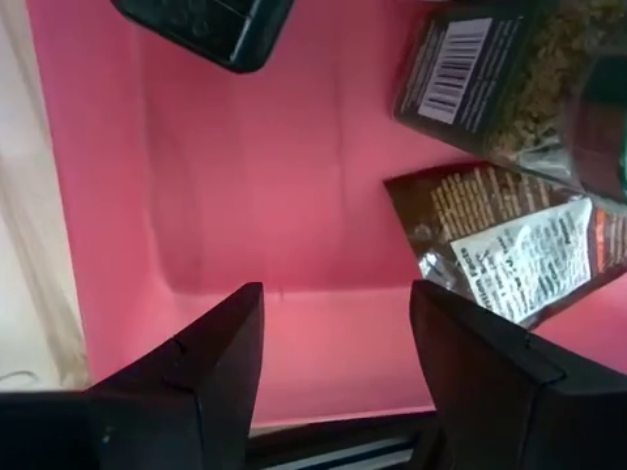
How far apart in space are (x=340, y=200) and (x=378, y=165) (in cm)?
2.2

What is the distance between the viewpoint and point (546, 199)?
18.2 cm

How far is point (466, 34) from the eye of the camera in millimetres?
122

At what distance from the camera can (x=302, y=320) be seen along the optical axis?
201 millimetres

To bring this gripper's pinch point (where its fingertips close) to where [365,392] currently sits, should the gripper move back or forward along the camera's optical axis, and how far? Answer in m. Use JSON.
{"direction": "forward", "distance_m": 0.059}

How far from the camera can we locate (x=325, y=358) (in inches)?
7.40

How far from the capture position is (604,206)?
9.2 centimetres

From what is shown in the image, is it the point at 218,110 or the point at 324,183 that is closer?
the point at 218,110

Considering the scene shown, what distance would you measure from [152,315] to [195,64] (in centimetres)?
10.4

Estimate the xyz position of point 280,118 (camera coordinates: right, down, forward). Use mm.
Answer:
(-13, -46, 167)

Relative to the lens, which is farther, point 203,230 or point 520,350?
point 203,230

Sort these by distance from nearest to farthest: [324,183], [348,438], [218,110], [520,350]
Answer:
[520,350]
[218,110]
[324,183]
[348,438]

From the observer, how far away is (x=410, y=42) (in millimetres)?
162

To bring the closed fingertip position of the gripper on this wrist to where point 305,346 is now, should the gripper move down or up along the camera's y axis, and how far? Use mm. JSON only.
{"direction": "down", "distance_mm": 32}

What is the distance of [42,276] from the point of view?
0.584 ft

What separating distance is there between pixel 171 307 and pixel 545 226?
0.17 metres

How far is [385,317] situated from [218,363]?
152mm

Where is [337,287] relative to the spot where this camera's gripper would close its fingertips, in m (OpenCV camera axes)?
(0.003, 0.007, 0.096)

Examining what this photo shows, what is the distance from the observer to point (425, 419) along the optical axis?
9.02 inches

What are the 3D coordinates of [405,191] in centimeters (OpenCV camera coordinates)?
(3.9, -1.9, 18.3)

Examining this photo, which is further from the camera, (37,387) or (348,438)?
(348,438)

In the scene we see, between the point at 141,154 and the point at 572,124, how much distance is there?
5.54 inches

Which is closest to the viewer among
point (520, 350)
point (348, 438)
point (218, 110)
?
point (520, 350)

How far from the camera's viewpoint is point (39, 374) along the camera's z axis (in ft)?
0.65

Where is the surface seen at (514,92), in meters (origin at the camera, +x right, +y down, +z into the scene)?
(0.047, -0.034, 0.101)

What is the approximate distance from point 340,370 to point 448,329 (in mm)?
106

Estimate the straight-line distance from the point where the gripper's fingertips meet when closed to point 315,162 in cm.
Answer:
8.3
